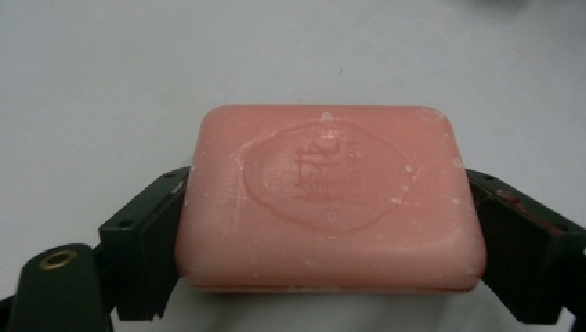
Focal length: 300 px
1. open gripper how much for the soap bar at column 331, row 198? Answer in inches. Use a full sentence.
The soap bar at column 331, row 198 is approximately 1.8in in width.
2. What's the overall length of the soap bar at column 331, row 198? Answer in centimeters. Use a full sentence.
End to end, the soap bar at column 331, row 198 spans about 6.7cm.
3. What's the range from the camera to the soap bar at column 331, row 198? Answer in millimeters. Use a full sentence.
The camera sees the soap bar at column 331, row 198 at a depth of 67mm.
